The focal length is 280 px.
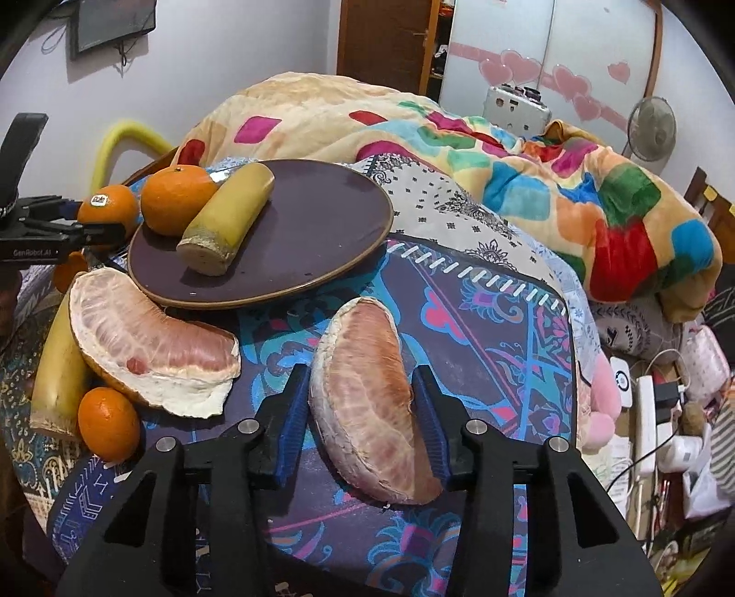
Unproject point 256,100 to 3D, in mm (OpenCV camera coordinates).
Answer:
(-247, -490, 522)

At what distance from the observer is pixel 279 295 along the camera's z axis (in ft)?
0.409

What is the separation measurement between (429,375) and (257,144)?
51.8 centimetres

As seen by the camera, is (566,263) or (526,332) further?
(566,263)

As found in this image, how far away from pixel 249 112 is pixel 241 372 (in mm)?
631

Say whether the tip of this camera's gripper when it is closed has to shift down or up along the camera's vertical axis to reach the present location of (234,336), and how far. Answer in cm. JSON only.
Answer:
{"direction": "up", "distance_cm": 2.1}

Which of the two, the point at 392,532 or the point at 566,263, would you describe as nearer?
the point at 392,532

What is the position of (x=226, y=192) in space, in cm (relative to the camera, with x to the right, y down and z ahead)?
(-8.8, -7.5, 16.4)

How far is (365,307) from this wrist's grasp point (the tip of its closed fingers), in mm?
36

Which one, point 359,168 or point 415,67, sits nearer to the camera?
point 359,168

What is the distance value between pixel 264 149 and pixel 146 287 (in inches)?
16.31

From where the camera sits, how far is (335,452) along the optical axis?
0.299 ft

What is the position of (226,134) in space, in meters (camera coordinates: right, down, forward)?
(-0.296, -0.379, 0.502)

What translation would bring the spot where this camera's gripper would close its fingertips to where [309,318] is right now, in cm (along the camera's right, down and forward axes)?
(-2.7, -2.9, 1.8)

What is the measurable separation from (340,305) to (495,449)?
11.0 cm

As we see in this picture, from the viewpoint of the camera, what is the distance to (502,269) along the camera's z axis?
182 millimetres

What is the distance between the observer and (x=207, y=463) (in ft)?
0.203

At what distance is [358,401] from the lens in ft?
0.327

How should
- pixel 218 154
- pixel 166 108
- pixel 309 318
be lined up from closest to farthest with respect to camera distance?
pixel 309 318
pixel 218 154
pixel 166 108

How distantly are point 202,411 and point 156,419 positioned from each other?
31mm

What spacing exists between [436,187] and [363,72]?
250.2cm

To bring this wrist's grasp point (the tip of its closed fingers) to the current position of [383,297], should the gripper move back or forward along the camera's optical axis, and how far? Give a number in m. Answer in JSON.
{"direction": "forward", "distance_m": 0.032}

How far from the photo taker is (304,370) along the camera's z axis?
11.2 cm

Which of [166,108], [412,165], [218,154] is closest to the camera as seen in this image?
[412,165]

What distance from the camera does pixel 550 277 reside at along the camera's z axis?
7.21 inches

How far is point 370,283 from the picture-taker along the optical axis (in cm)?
16.8

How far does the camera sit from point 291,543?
7.6cm
